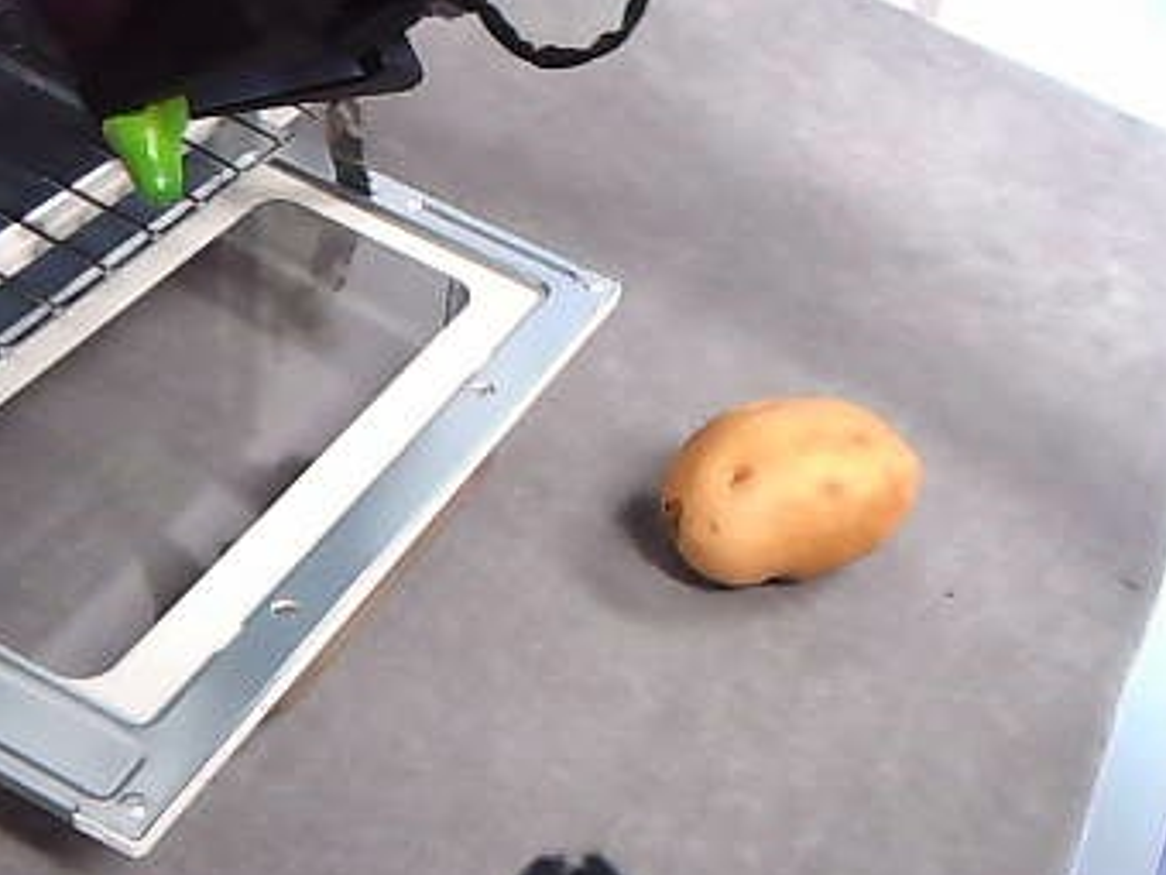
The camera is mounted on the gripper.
required jaw opening for the potato at (790,488): 61 mm
the potato at (790,488) maximum length: 92 mm
the potato at (790,488) observed depth: 517 mm
